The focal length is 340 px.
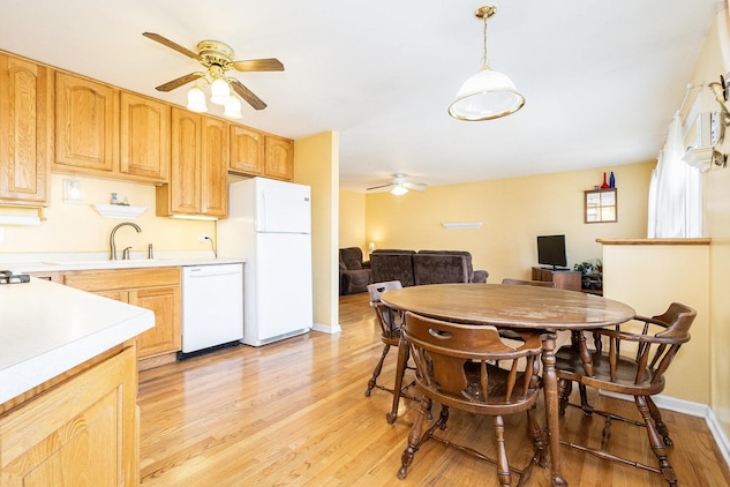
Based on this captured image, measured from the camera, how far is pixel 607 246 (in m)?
2.37

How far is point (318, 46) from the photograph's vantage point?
225 centimetres

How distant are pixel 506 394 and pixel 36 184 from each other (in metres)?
3.33

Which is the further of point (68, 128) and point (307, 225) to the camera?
point (307, 225)

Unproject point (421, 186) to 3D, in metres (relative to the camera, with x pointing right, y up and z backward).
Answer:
(1.06, 1.07, -6.36)

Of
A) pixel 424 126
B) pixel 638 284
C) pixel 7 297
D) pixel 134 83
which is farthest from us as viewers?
pixel 424 126

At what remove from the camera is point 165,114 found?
3.15 meters

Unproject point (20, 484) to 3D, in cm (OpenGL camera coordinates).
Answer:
(-51, -35, -50)

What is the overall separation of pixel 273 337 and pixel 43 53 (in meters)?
2.87

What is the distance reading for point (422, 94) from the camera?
2982mm

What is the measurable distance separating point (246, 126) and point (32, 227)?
205 cm

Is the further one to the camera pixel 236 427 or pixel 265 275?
pixel 265 275

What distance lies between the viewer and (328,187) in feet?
13.0

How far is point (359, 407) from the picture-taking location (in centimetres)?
215

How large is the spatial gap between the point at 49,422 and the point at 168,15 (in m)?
2.21

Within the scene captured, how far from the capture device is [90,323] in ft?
2.40

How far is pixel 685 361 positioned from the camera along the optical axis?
2105mm

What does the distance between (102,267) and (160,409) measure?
116 centimetres

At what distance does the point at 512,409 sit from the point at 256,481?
1.14 meters

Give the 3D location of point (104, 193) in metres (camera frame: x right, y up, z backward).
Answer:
(-2.35, 0.45, -3.05)

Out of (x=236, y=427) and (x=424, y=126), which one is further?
(x=424, y=126)

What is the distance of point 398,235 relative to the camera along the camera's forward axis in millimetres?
8259

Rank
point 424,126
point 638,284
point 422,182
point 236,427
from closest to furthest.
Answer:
point 236,427 < point 638,284 < point 424,126 < point 422,182
